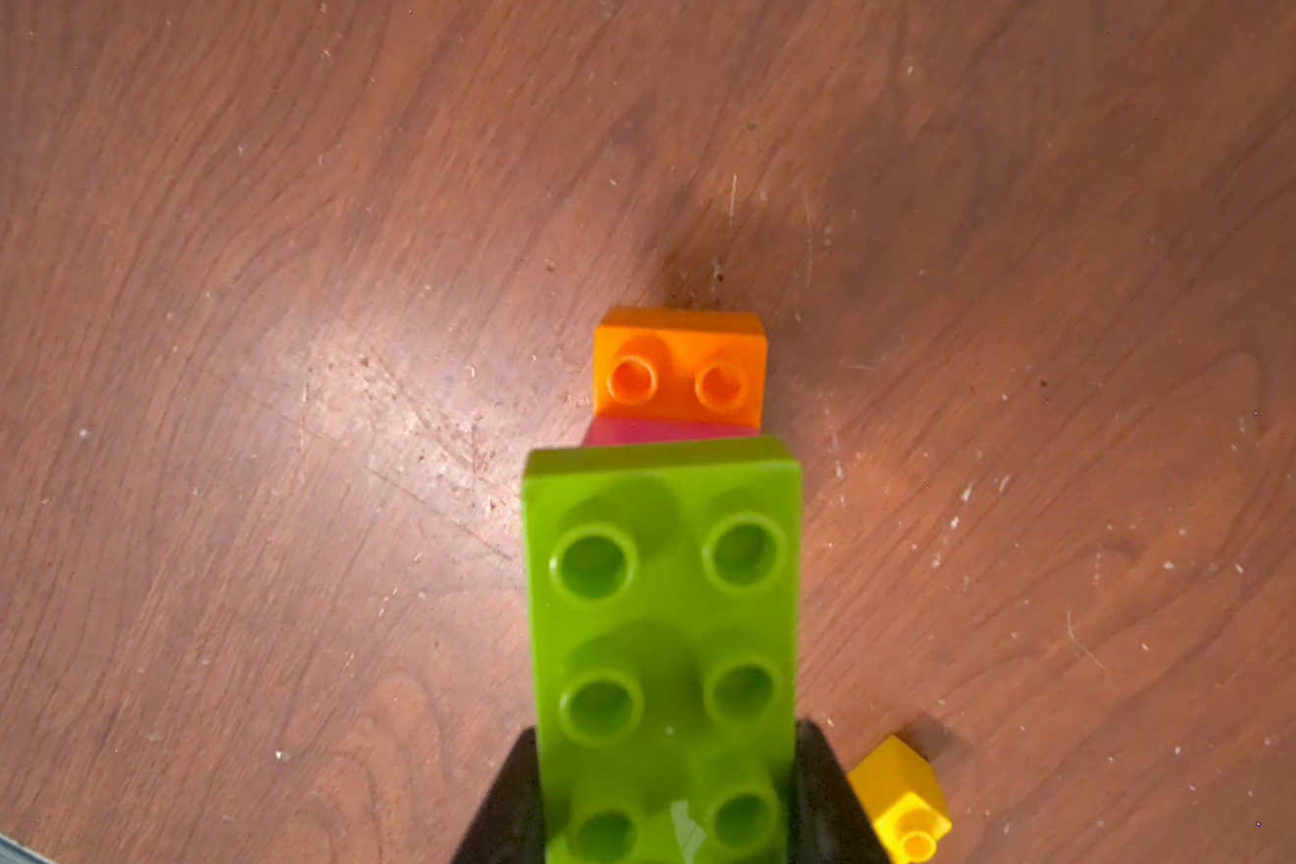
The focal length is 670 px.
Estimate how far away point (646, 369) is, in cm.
13.0
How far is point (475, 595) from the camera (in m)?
0.18
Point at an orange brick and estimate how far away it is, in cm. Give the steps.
Pixel: (680, 366)
Endpoints: (593, 358), (765, 372)
Size in the image = √((765 - 593)² + (372 - 358)²) = 173 px
Real size ≈ 3.4 cm
Distance = focal length × real size / size in the image = 670 × 3.4 / 173 = 13.2 cm
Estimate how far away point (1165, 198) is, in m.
0.15
